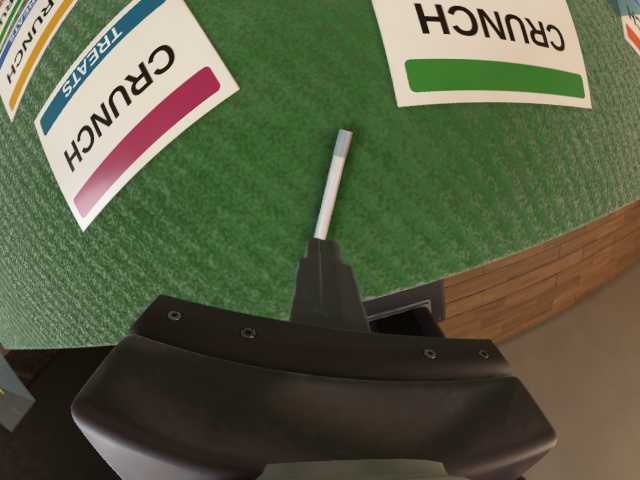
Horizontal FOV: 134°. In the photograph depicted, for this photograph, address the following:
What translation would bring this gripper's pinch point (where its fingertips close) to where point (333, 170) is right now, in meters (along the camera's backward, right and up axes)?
(-0.061, 0.012, 0.075)

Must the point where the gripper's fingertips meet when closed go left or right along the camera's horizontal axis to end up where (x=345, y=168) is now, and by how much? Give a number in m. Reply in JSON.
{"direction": "right", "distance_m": 0.024}

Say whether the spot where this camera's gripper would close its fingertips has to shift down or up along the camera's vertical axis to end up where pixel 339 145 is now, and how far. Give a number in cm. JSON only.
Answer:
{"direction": "up", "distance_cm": 9.6}

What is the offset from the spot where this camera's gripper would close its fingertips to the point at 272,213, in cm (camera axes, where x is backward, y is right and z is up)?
(-8.5, -4.8, 3.7)

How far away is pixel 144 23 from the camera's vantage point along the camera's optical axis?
0.628ft

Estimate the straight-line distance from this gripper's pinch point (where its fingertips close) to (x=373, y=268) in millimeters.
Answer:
122

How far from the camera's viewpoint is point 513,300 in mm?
1165

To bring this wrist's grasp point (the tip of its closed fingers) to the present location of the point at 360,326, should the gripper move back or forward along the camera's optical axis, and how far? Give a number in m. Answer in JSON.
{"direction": "back", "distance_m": 0.090}

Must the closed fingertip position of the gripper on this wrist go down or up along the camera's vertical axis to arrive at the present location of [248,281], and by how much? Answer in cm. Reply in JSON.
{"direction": "down", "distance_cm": 3.6}

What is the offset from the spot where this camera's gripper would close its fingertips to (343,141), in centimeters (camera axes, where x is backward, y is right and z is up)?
(-5.0, 2.1, 10.0)

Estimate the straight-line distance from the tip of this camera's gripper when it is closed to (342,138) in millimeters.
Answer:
115

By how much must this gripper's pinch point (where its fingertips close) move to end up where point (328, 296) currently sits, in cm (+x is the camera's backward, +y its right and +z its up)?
(7.3, 0.3, -1.3)

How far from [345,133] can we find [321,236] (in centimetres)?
10.1

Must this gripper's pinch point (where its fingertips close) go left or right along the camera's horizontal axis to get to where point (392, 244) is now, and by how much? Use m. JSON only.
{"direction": "right", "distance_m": 0.076}

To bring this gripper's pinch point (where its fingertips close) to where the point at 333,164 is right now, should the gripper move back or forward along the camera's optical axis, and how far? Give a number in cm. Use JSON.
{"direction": "forward", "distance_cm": 6.0}

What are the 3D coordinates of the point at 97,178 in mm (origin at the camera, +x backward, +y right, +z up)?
(-248, -269, 74)

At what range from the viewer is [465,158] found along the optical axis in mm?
252

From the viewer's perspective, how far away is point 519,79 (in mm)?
216
